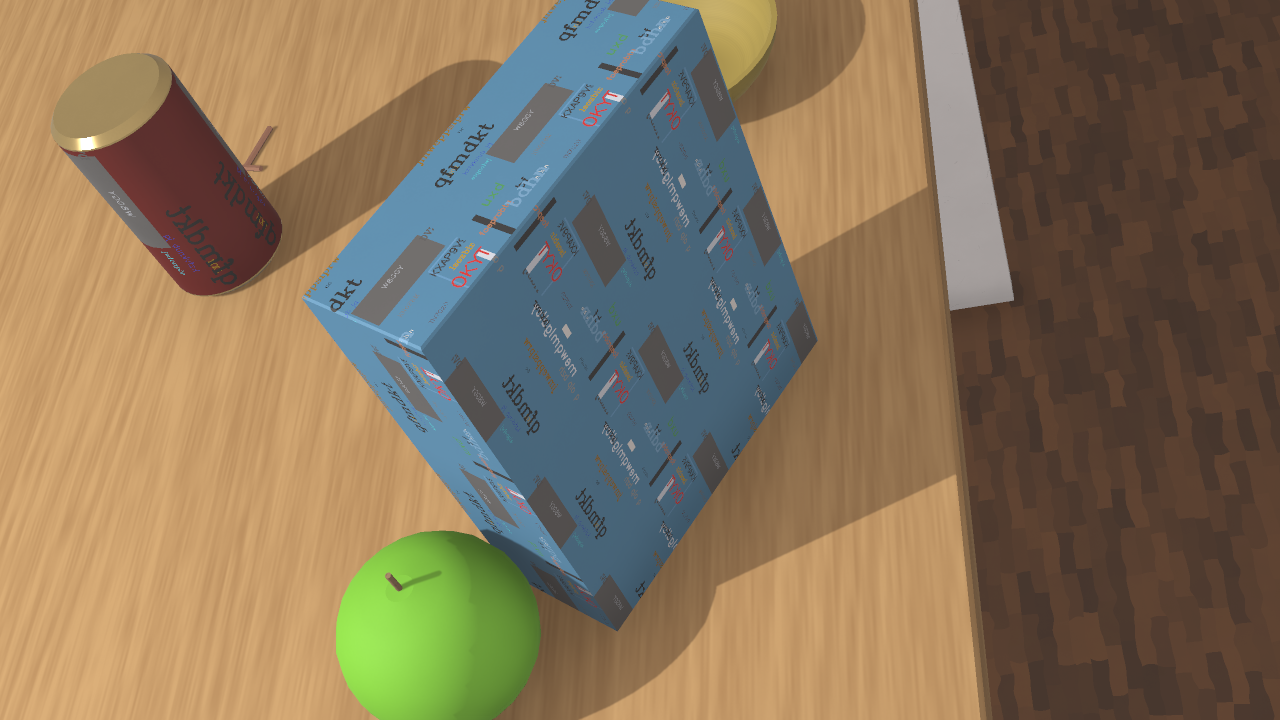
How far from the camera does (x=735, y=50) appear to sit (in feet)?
2.624

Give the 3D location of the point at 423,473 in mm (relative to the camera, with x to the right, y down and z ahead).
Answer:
(-100, 52, 700)

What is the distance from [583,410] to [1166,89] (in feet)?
3.936

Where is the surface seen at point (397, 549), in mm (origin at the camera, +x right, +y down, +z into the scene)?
(-94, 73, 589)

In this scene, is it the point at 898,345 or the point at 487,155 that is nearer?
the point at 487,155

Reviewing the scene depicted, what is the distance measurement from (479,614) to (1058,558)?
2.759ft

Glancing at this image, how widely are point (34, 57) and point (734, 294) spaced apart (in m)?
0.632

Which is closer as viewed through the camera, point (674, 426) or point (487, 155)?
point (487, 155)

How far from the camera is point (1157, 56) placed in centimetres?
159.6

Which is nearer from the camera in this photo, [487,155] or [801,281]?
[487,155]

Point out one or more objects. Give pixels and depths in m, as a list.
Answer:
- hex key [257,151]: 0.879 m

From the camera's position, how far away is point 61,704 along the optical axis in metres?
0.684

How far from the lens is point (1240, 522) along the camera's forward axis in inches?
49.74

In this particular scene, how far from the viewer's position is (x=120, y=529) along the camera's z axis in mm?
737

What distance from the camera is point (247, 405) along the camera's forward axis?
2.497 ft

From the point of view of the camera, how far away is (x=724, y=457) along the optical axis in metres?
0.641

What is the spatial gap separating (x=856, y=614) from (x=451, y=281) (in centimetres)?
21.8

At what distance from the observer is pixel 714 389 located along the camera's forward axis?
0.617m
